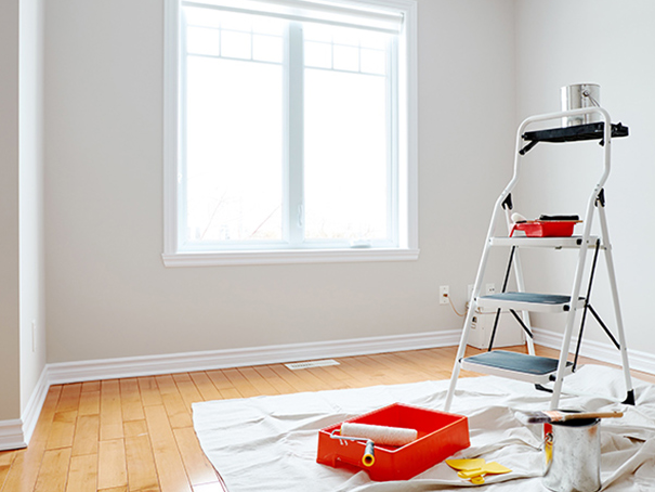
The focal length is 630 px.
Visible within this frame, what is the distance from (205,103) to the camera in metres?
3.65

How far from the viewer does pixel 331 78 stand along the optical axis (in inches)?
154

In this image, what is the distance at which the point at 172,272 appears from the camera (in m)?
3.51

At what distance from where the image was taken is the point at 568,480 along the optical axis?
62.8 inches

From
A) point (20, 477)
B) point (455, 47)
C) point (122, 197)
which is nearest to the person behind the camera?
point (20, 477)

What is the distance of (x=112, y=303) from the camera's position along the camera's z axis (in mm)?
3410

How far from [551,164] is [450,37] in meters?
1.07

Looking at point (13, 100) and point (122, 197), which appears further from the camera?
point (122, 197)

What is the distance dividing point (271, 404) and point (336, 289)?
48.7 inches

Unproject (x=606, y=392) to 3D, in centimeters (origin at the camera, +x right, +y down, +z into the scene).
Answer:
(123, 65, 264)

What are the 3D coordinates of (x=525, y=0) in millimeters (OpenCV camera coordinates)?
(1336, -1653, 4159)

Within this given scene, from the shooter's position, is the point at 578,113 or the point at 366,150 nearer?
the point at 578,113

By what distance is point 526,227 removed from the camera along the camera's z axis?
238 cm

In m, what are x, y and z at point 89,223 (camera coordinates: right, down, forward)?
(-1.17, -0.11, 3.37)

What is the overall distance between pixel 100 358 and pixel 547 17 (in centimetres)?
331

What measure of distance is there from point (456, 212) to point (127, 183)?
198 cm

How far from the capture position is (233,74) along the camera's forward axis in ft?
12.2

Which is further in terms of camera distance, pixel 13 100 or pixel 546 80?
pixel 546 80

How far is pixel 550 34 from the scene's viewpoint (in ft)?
12.8

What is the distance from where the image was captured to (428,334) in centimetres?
402

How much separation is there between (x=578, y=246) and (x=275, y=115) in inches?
84.4

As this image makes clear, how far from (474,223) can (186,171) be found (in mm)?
1836

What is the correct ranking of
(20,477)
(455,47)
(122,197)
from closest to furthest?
(20,477)
(122,197)
(455,47)
